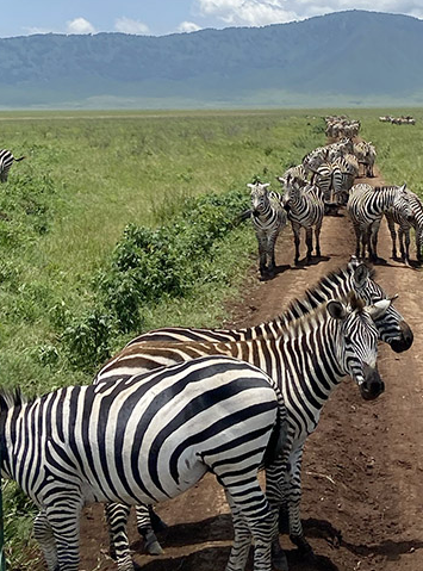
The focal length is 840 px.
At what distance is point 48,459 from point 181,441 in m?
0.99

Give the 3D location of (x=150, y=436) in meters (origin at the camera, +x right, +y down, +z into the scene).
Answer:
(-0.43, 1.07, 5.93)

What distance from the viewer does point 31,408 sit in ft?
20.8

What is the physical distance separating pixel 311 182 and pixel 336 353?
18917mm

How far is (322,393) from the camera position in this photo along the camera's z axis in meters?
7.05

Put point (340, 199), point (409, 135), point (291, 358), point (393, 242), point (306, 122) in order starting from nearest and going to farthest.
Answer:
point (291, 358), point (393, 242), point (340, 199), point (409, 135), point (306, 122)

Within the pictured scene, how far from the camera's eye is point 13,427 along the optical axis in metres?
6.28

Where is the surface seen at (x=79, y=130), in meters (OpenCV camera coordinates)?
(-9.84, -11.57, 64.38)

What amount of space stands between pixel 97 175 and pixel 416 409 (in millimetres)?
21261

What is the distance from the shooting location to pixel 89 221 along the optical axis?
19378 mm

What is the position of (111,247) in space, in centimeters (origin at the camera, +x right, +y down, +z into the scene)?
(-191, -73, 1642)

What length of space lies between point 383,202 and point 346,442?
32.1ft

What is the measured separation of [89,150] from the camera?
41123 millimetres

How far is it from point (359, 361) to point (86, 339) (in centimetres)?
495

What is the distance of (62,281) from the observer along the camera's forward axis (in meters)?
14.3

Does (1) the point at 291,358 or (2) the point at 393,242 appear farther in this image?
(2) the point at 393,242

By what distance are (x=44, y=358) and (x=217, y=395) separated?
506cm

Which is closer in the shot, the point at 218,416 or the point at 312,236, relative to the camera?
the point at 218,416

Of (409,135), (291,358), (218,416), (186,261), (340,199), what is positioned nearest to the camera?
(218,416)

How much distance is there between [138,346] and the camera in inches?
300

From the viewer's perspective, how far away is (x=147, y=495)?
19.8 ft

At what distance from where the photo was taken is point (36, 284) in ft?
45.6
